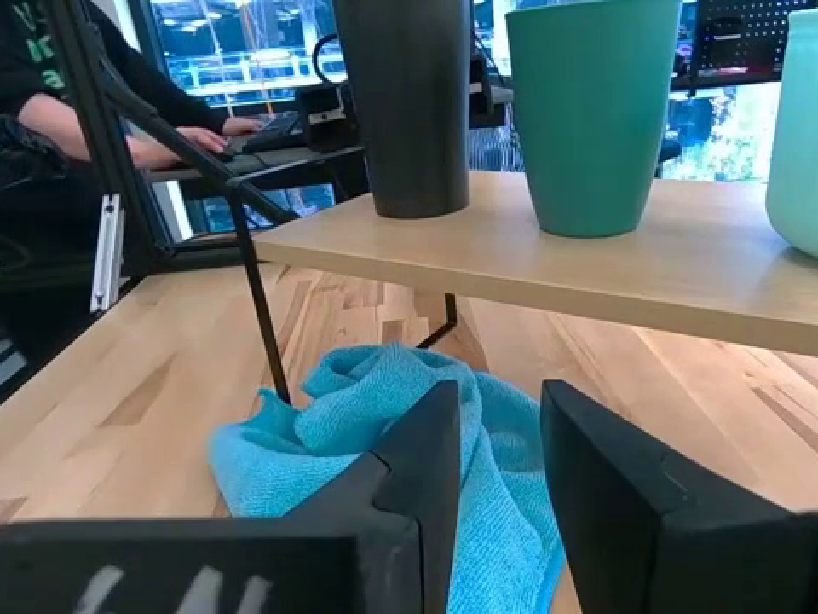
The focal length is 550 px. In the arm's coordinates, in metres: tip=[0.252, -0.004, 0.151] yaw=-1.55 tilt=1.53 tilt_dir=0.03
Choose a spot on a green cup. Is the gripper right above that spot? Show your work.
Green cup: pixel (592, 48)
Going straight down, the gripper lands: below the image
Offset right in the image ≈ 0.051 m
Offset up in the image ≈ 0.159 m
Image right, in the arm's axes = (cos(yaw), sin(yaw)) = (cos(-1.55), sin(-1.55)) = (0.021, -1.000)
Image up, in the arm's axes = (-sin(yaw), cos(yaw)) = (1.000, 0.021)
Move = offset right × image right + offset up × image up = 0.051 × (0.021, -1.000) + 0.159 × (1.000, 0.021) = (0.160, -0.048) m
Goal = tip + move = (0.252, -0.004) + (0.160, -0.048) = (0.412, -0.052) m
Distance to move = √(0.160² + (-0.048)²) = 0.167 m
Lined up (within 0.02 m)? 0.167 ≥ 0.02, so no
